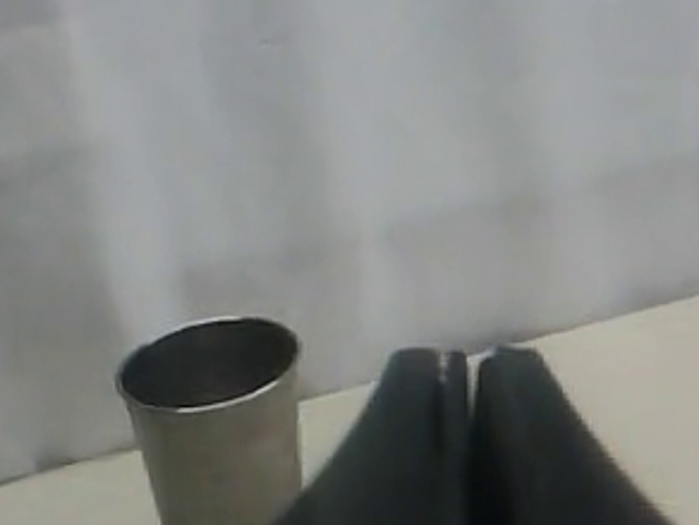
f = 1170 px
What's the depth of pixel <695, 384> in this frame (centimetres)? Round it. It's 78 cm away.
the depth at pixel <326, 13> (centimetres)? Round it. The camera is 74 cm from pixel <326, 13>.
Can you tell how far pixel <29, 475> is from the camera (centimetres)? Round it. Depth: 81 cm.
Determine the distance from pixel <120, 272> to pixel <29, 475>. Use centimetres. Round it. About 15 cm apart.
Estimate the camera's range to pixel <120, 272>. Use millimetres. 764 mm or so.
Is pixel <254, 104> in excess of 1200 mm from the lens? No
